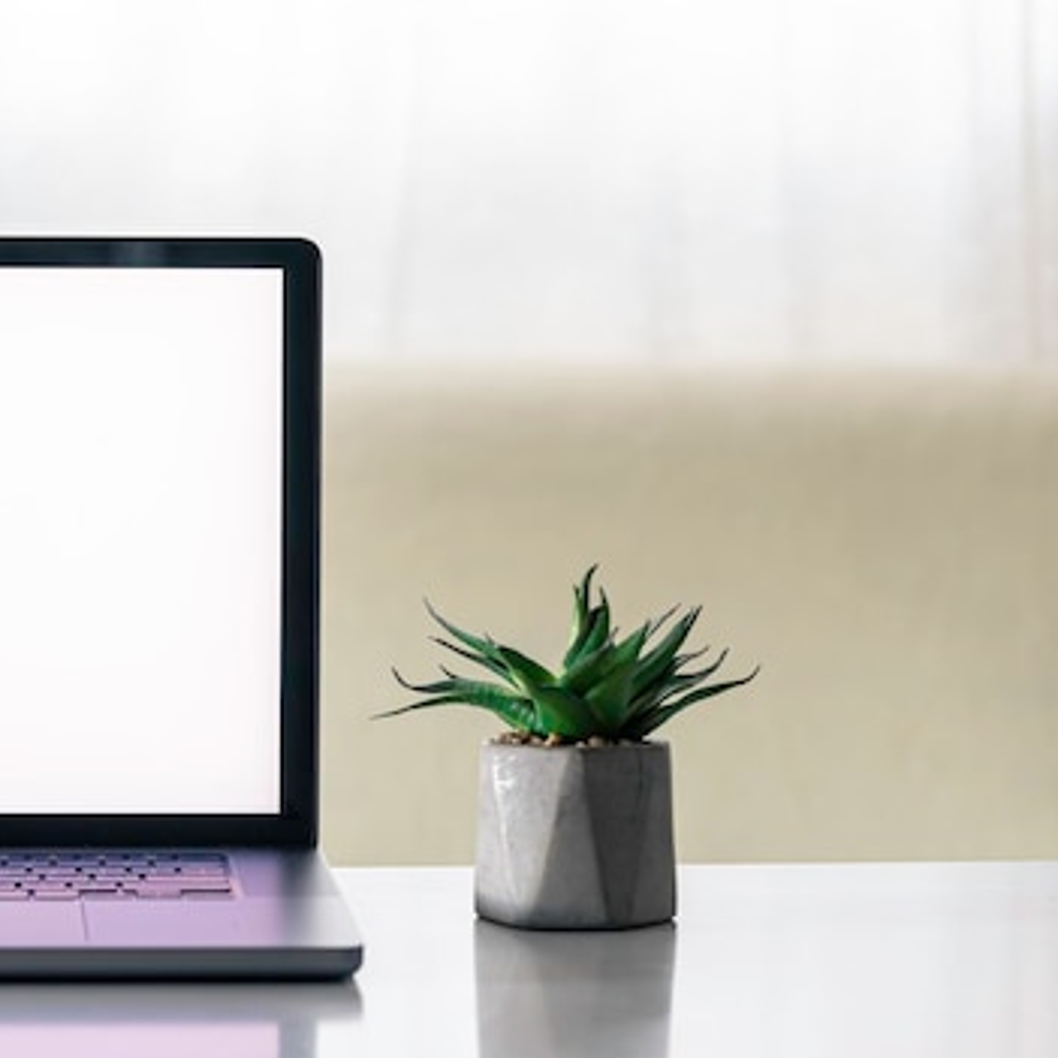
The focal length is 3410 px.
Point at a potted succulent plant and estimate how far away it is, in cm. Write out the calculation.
Position in the image: (577, 767)
Endpoints: (565, 926), (592, 568)
Span in pixels = sqrt((592 - 565)**2 + (926 - 568)**2) = 359 px
Physical span ~ 13.8 cm
Distance from the camera = focal length * physical span / span in pixels = 3410 * 13.8 / 359 = 131.1 cm
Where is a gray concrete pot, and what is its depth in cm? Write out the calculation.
Position in the image: (577, 836)
Endpoints: (477, 836), (670, 836)
Span in pixels = 670 - 477 = 193 px
Physical span ~ 7.4 cm
Distance from the camera = focal length * physical span / span in pixels = 3410 * 7.4 / 193 = 130.7 cm
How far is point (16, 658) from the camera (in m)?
1.35
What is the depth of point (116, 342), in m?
1.36
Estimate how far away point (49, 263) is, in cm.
135.5
